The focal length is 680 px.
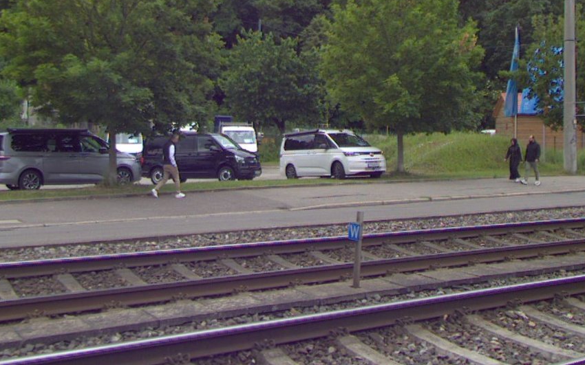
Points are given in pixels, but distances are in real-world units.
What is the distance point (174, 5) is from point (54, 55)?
4044 mm

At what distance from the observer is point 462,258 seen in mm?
8418

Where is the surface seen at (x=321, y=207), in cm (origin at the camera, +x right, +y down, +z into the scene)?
(63, 55, 1595)

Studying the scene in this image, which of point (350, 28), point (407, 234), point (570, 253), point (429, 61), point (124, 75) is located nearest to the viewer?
point (570, 253)

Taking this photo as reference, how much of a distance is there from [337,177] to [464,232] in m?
13.2

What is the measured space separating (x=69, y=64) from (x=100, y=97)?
164 cm

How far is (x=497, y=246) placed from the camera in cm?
888

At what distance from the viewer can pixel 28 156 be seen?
20.8 metres

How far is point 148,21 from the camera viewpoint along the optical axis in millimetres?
19264

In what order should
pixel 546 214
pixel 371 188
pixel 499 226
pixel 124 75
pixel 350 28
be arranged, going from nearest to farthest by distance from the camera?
pixel 499 226, pixel 546 214, pixel 124 75, pixel 371 188, pixel 350 28

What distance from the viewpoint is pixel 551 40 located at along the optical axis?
32842 mm

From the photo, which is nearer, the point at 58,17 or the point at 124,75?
the point at 58,17

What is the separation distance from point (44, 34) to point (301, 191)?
820 centimetres

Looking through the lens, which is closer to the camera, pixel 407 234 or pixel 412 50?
pixel 407 234

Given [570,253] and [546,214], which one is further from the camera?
[546,214]

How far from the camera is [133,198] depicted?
55.8 feet

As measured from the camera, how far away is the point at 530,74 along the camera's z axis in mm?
37126

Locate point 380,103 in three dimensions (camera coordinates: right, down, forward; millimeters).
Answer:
(3145, -2791, 24891)

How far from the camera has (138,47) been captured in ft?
61.9

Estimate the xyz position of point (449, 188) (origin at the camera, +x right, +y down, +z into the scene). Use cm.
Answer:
(496, 16, 2231)

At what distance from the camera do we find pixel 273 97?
157 ft

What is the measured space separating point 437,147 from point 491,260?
2719 centimetres

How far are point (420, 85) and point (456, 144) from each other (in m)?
7.23
